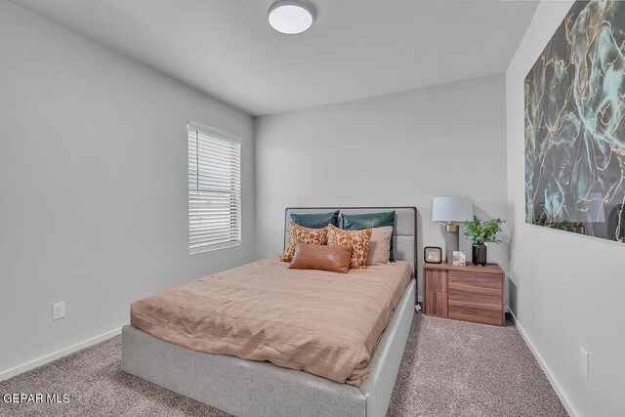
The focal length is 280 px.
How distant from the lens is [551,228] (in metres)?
1.81

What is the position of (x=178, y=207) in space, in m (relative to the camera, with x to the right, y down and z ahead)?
(-1.52, -0.01, 3.19)

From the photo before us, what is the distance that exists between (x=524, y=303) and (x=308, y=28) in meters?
2.92

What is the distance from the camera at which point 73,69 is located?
7.54 feet

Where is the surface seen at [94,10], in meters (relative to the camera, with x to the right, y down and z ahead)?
(-1.59, -1.44, 2.05)

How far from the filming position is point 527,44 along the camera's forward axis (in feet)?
7.54

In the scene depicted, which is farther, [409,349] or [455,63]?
[455,63]

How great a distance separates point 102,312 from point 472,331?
3323 mm

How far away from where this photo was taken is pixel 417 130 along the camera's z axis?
3406 millimetres

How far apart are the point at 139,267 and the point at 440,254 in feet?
10.4

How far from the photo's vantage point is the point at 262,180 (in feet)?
14.3

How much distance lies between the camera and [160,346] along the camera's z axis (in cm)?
177

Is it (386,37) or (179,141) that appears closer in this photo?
(386,37)

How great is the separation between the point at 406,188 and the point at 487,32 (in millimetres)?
1682

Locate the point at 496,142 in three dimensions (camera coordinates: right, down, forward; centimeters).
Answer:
(201, -72, 308)

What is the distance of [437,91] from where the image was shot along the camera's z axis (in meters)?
3.31

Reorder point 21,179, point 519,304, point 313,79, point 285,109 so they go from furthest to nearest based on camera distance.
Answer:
1. point 285,109
2. point 313,79
3. point 519,304
4. point 21,179

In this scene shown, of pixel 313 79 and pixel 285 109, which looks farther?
pixel 285 109

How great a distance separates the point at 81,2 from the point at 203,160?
71.0 inches

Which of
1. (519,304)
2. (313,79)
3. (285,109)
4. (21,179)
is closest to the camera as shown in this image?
(21,179)

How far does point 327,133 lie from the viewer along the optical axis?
12.8 ft

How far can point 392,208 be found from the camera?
345 centimetres

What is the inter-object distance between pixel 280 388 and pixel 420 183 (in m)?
2.75
